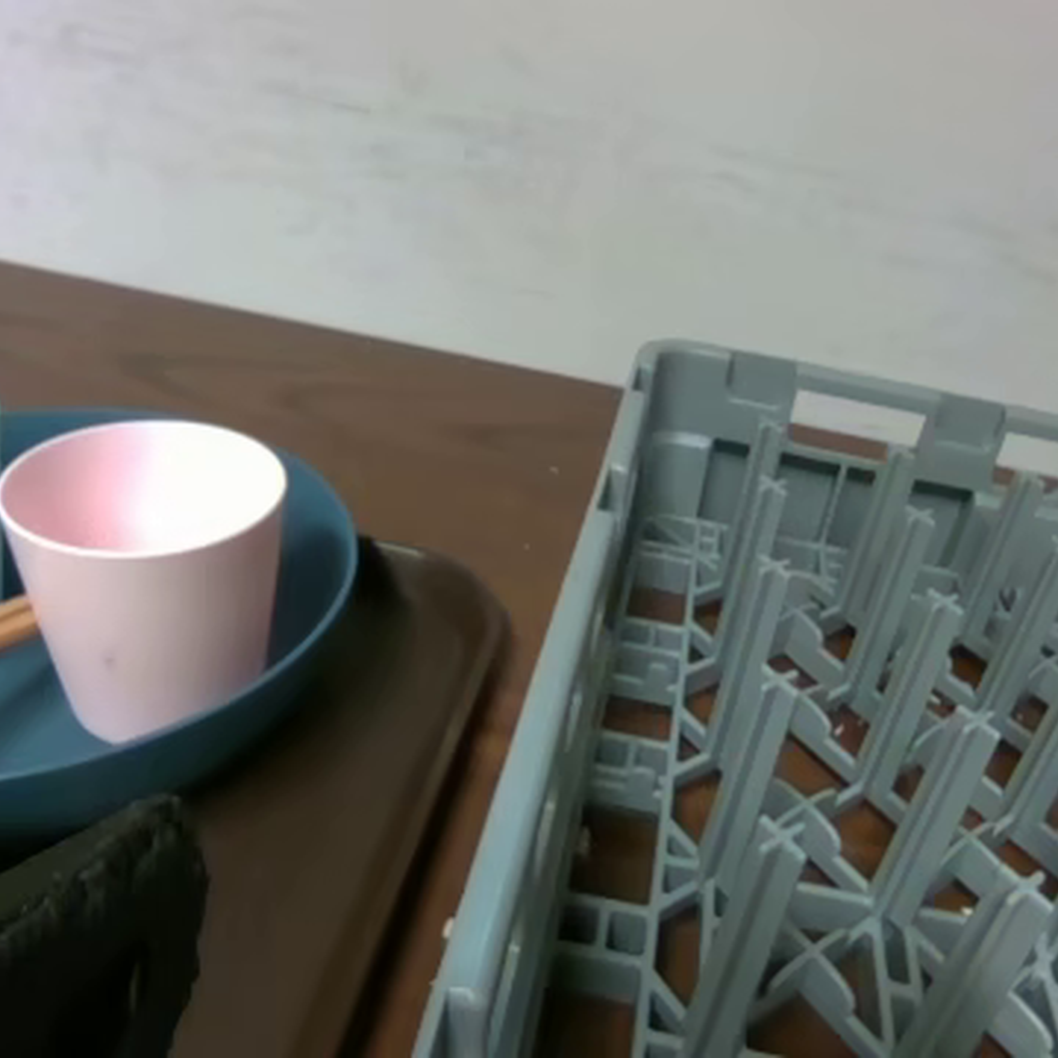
Q: Which image half, left or right, should the arm drop a lid in so it shares a side with the pink cup?
A: left
Q: With sorted(objs, key=lambda o: o.x), would the pink cup appear before or after a detection at the image's centre column?
A: before
